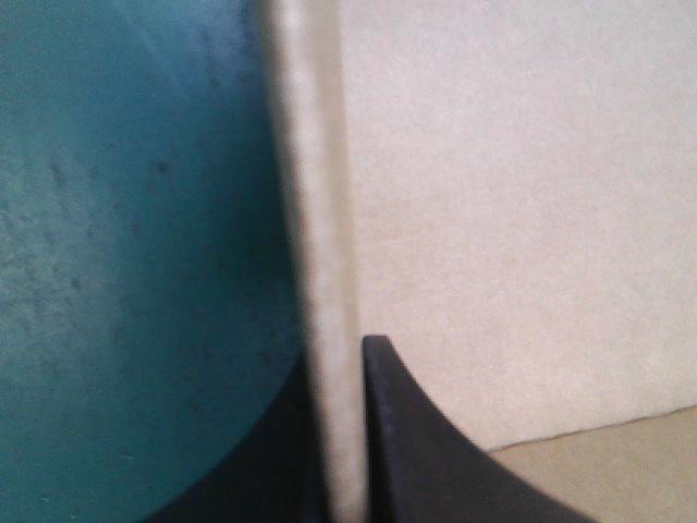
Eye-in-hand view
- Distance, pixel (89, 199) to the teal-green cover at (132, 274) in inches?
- Pixel (89, 199) and the teal-green cover at (132, 274) sit about 0.9 inches from each other.
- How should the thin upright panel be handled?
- Gently, without bending its edge
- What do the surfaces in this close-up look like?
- There is a speckled teal surface on the left and plain pinkish-beige and tan surfaces on the right.
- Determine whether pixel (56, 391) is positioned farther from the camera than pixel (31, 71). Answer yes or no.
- Yes.
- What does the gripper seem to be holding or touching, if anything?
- The edge of a thin, pale panel
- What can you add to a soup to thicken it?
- A cornstarch and water slurry
